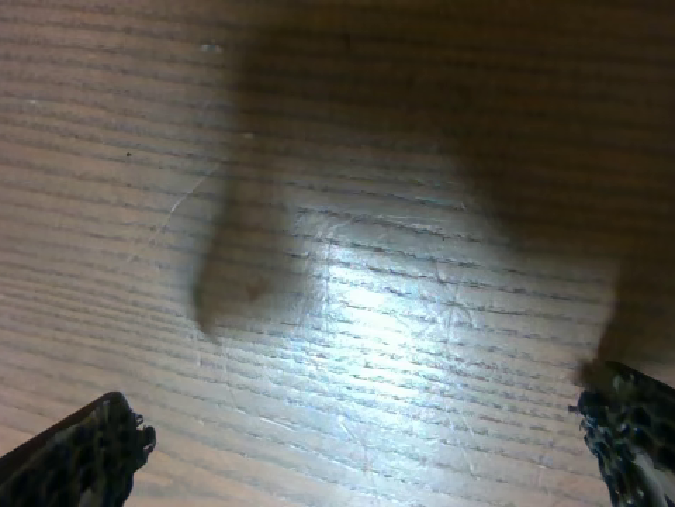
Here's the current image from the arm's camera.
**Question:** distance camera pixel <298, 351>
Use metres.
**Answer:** 0.110 m

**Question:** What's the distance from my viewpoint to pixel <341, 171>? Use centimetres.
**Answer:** 8.9 cm

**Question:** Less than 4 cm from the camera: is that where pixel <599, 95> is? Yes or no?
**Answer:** No

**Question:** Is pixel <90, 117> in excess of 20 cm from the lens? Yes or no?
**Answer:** No

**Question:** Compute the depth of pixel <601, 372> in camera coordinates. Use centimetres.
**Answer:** 9.6 cm

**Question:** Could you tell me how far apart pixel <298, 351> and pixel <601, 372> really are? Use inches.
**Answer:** 2.6 in

